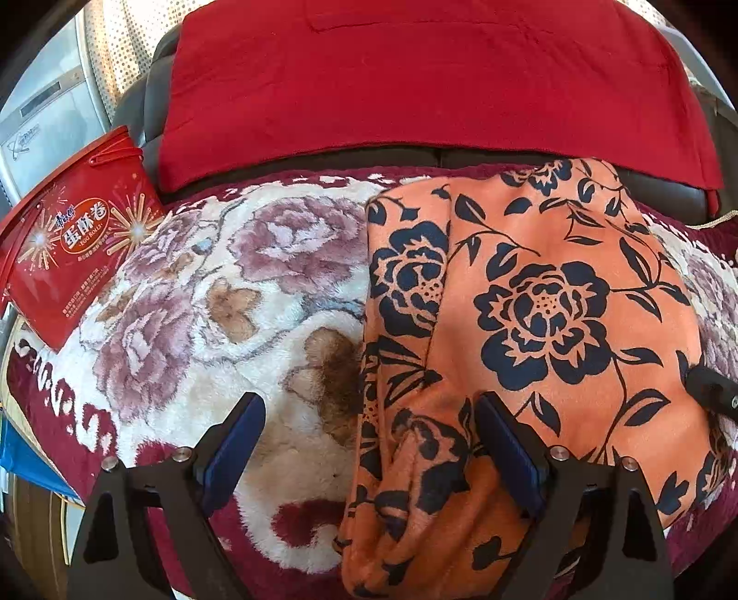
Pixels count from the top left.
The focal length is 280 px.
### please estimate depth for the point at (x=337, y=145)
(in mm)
347mm

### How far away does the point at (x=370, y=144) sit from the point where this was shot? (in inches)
13.4in

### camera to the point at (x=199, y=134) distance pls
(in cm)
35.9cm

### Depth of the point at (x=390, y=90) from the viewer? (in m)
0.308m

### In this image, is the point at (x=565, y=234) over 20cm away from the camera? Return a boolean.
False

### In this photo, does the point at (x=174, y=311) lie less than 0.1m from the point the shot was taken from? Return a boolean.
False

